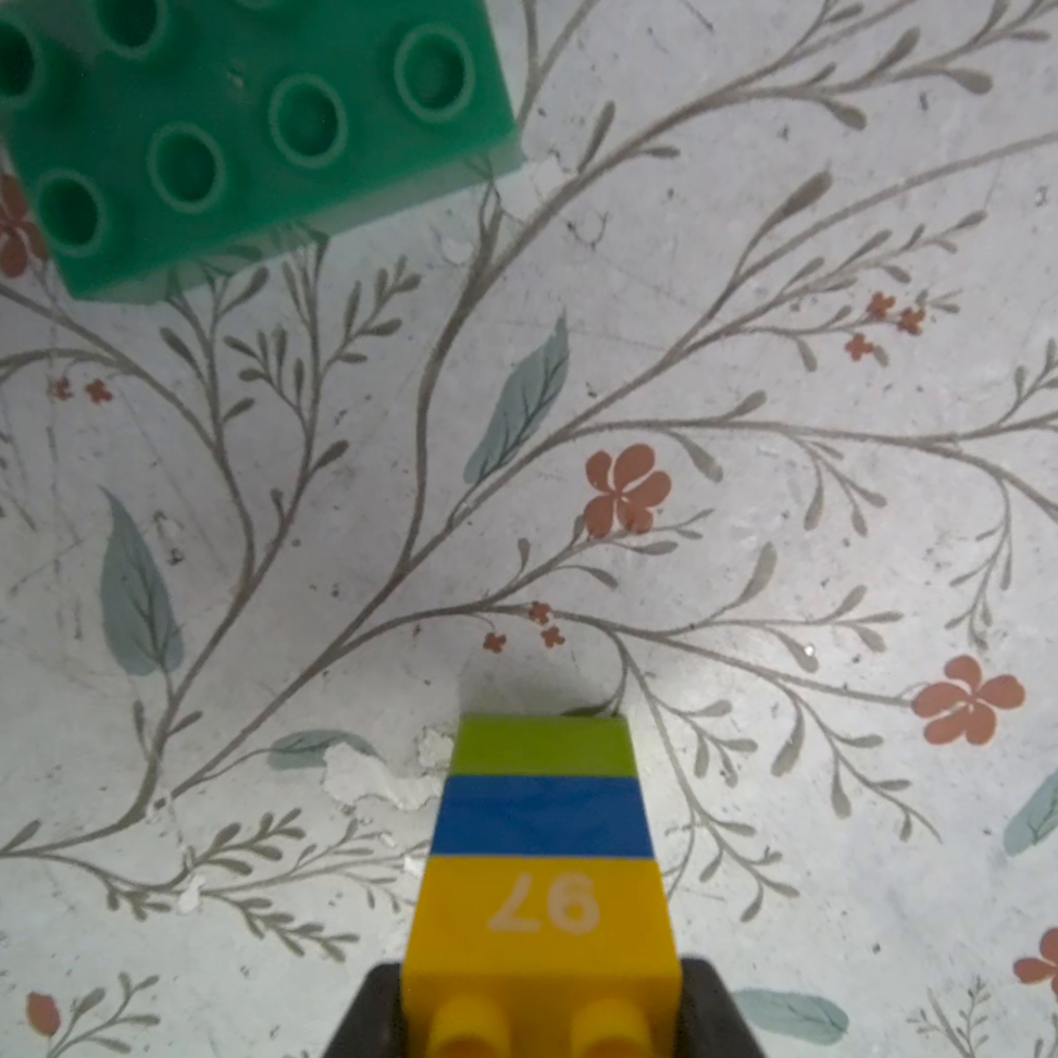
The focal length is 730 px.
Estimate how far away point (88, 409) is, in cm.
11.7
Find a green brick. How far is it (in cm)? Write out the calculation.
Position in the image: (228, 92)
Endpoints: (13, 161), (484, 7)
Span in the image = √((484 - 13)² + (161 - 7)²) = 496 px
Physical span ≈ 5.8 cm
Depth = focal length × physical span / span in the image = 730 × 5.8 / 496 = 8.5 cm
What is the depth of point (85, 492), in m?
0.12
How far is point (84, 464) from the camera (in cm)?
12.0
